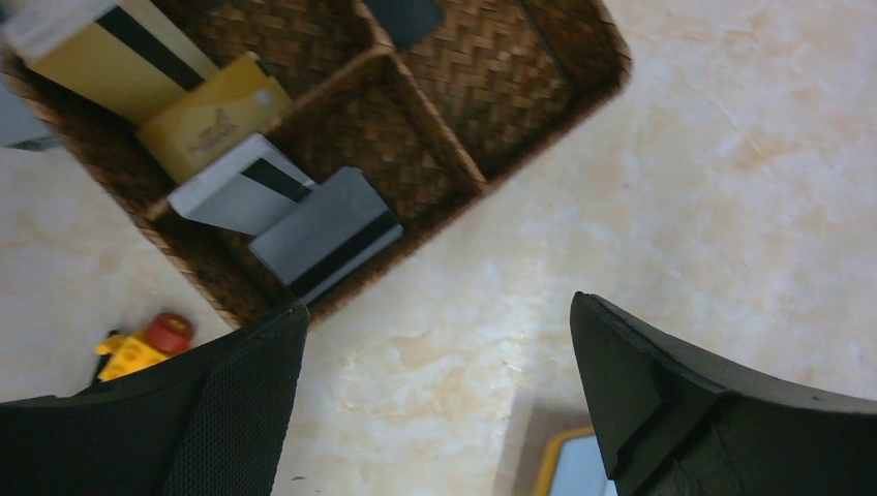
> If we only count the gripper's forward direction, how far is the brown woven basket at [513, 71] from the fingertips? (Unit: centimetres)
21.6 centimetres
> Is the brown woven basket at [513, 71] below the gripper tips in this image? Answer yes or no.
no
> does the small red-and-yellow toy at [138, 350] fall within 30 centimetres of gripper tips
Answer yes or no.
yes
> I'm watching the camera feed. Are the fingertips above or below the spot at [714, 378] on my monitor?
above
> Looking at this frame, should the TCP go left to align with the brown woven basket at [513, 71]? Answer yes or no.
no
